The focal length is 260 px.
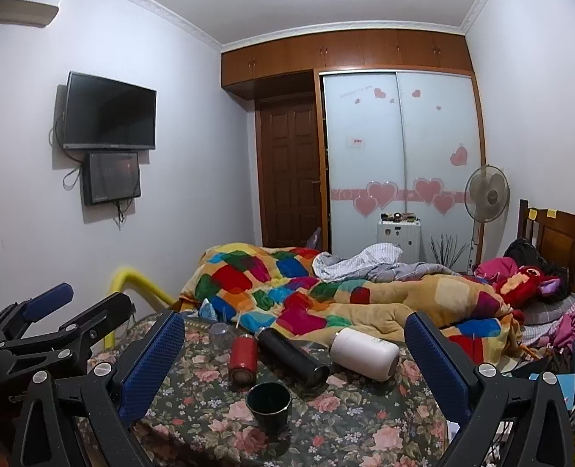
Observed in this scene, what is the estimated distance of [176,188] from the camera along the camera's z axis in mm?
1938

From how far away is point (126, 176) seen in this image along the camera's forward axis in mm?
1347

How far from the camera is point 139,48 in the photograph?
1.309 m

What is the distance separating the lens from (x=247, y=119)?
3090 millimetres

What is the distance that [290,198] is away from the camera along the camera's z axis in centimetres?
314.4

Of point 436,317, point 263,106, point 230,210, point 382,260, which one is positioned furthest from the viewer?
point 263,106

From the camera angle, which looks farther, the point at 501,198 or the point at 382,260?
the point at 501,198

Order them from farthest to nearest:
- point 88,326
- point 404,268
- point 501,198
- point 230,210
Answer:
point 230,210, point 501,198, point 404,268, point 88,326

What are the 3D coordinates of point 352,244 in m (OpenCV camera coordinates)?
(0.612, 0.100, 2.414)

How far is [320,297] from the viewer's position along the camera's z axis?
104.1 cm

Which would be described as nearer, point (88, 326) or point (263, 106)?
point (88, 326)

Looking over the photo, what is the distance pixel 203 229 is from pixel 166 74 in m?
1.425

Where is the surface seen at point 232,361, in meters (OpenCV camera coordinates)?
(-0.116, 0.268, 0.498)

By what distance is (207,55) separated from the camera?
2134 mm

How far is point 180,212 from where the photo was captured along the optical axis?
199.9cm

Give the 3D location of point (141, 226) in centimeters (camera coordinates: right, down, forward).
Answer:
(-99.1, -5.6, 157.7)

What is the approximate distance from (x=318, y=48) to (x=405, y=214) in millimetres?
1784

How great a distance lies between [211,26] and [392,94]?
1.838 meters

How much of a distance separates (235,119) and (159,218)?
1.648 metres

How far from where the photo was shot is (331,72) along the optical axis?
6.919 ft

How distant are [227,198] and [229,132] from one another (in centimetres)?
73.7

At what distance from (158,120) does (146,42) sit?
2.209 ft

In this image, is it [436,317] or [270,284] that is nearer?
[436,317]
